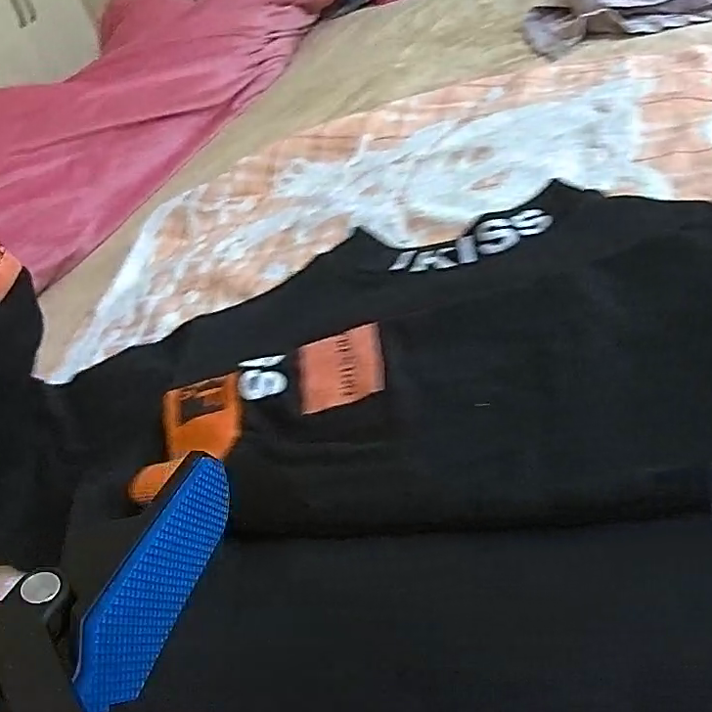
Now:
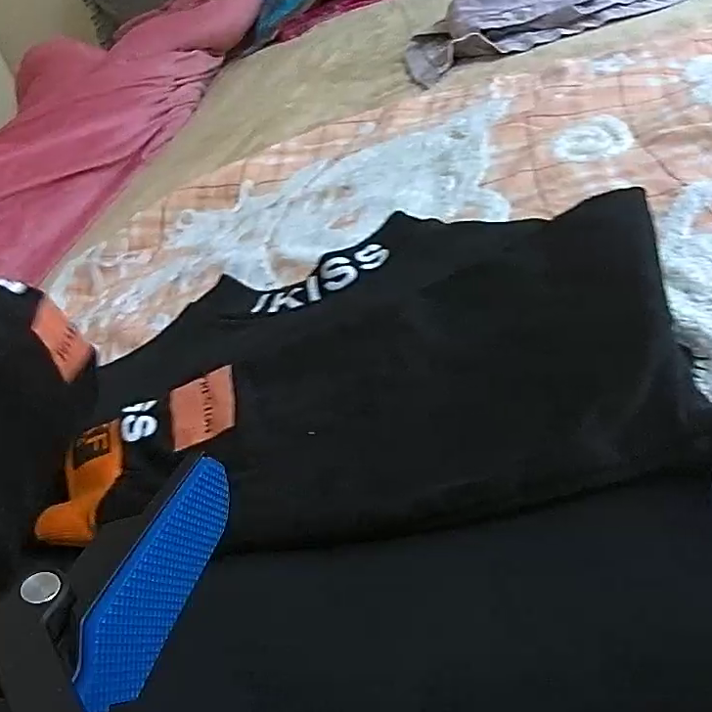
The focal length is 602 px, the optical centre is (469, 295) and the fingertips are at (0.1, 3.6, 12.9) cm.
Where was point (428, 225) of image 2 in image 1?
[590, 196]
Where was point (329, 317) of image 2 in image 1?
[487, 282]
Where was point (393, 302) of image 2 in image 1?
[562, 272]
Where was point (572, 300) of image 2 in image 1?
out of view
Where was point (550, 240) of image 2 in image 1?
out of view
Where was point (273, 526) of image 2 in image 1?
[437, 505]
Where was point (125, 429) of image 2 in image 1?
[245, 386]
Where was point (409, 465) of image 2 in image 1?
[600, 447]
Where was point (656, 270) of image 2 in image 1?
out of view
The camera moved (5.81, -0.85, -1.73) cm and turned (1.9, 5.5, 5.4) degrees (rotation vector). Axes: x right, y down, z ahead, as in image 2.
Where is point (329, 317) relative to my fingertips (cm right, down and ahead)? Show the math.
Match in image 1: (487, 282)
Lens distortion: small
Without the rotation = (487, 282) rotated by (-1.9, -5.5, -5.4) degrees = (429, 303)
Disparity in x = 429 - 329 = 100 px
Pixels from centre = 429 - 469 = -40 px
Depth = (focal length · move right - pixels from centre · move ahead) / disparity = (602 · 5.81 - (-40) · (-1.73)) / 100 = (3497.62 - 69.2) / 100 = 3428.42 / 100 = 34.3 cm
Right of the camera ≈ -8.2 cm
Down from the camera ≈ 1.3 cm
From the fingertips = (right, down, depth) - fingertips = (-8.2, 1.3, 34.3) - (0.1, 3.6, 12.9) = (-8.3, -2.3, 21.4) cm
Between the fingers? no
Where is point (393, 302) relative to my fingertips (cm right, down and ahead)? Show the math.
Match in image 1: (562, 272)
Lens distortion: small
Without the rotation = (562, 272) rotated by (-1.9, -5.5, -5.4) degrees = (502, 286)
Disparity in x = 502 - 393 = 109 px
Pixels from centre = 502 - 469 = 33 px
Depth = (focal length · move right - pixels from centre · move ahead) / disparity = (602 · 5.81 - 33 · (-1.73)) / 109 = (3497.62 - (-57.09)) / 109 = 3554.71 / 109 = 32.6 cm
Right of the camera = (x - centre x) · depth / focal length = (393 - 469) · 32.6 / 602 = -4.1 cm
Down from the camera = (y - centre y) · depth / focal length = (302 - 295) · 32.6 / 602 = 0.4 cm
From the fingertips = (right, down, depth) - fingertips = (-4.1, 0.4, 32.6) - (0.1, 3.6, 12.9) = (-4.2, -3.2, 19.7) cm
Between the fingers? no
